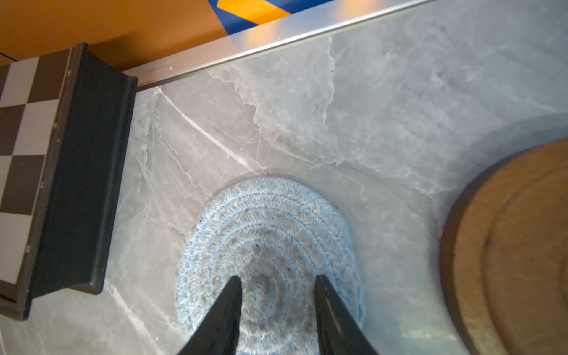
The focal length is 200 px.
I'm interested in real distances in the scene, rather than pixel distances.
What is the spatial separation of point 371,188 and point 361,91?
0.172ft

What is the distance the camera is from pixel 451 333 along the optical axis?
86 millimetres

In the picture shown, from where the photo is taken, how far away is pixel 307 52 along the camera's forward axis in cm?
12.8

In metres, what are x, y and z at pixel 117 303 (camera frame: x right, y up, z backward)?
(-0.112, -0.084, -0.138)

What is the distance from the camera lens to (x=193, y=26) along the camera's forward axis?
16.7cm

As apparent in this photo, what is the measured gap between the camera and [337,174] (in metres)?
0.11

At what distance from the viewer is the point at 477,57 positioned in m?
0.10

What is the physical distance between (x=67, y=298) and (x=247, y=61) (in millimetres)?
214

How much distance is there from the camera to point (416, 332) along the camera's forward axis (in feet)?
0.29

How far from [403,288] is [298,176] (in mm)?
72

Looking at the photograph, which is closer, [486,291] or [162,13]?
[486,291]

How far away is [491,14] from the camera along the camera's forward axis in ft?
0.33

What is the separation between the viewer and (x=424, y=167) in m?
0.10

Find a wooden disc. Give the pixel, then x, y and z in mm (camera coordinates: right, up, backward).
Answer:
(511, 255), at (92, -30, -78)

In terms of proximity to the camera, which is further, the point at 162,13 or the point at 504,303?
the point at 162,13

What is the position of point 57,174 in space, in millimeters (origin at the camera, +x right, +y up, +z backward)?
(-134, -1, -121)

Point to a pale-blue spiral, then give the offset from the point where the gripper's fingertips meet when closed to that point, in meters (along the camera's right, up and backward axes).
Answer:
(266, 246), offset (-0.007, 0.014, -0.014)

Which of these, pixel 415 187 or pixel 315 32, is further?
pixel 315 32

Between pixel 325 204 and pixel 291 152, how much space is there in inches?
1.36
